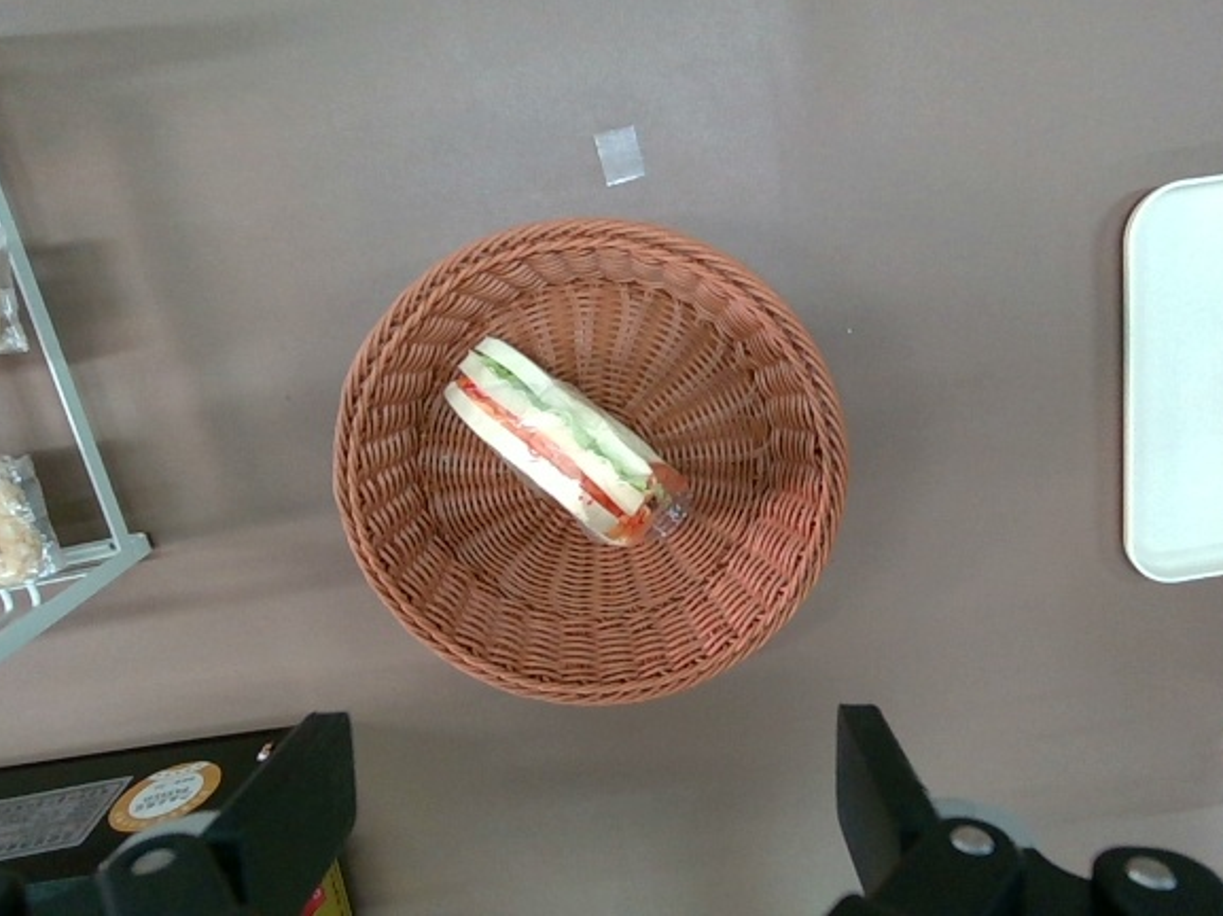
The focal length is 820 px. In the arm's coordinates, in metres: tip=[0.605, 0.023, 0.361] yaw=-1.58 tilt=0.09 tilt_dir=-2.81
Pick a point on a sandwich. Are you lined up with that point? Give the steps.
Sandwich: pixel (560, 444)
Where the gripper would land: (608, 361)
Offset right in the picture ≈ -0.024 m
Offset up in the picture ≈ -0.024 m
Picture right, in the arm's axes = (cos(yaw), sin(yaw)) = (cos(-1.58), sin(-1.58)) = (-0.009, -1.000)
Picture up, in the arm's axes = (-sin(yaw), cos(yaw)) = (1.000, -0.009)
Move = offset right * picture right + offset up * picture up = -0.024 * (-0.009, -1.000) + (-0.024) * (1.000, -0.009) = (-0.024, 0.024) m
Target = tip + move = (0.605, 0.023) + (-0.024, 0.024) = (0.581, 0.047) m
Length of the move = sqrt((-0.024)^2 + 0.024^2) = 0.034 m
Lined up (within 0.02 m)? 0.034 >= 0.02, so no
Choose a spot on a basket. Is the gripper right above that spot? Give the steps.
Basket: pixel (401, 535)
Where the gripper would land: (608, 361)
Offset right in the picture ≈ -0.125 m
Offset up in the picture ≈ -0.096 m
Picture right, in the arm's axes = (cos(yaw), sin(yaw)) = (cos(-1.58), sin(-1.58)) = (-0.009, -1.000)
Picture up, in the arm's axes = (-sin(yaw), cos(yaw)) = (1.000, -0.009)
Move = offset right * picture right + offset up * picture up = -0.125 * (-0.009, -1.000) + (-0.096) * (1.000, -0.009) = (-0.095, 0.126) m
Target = tip + move = (0.605, 0.023) + (-0.095, 0.126) = (0.510, 0.149) m
Length of the move = sqrt((-0.095)^2 + 0.126^2) = 0.158 m
Lined up (within 0.02 m)? 0.158 >= 0.02, so no
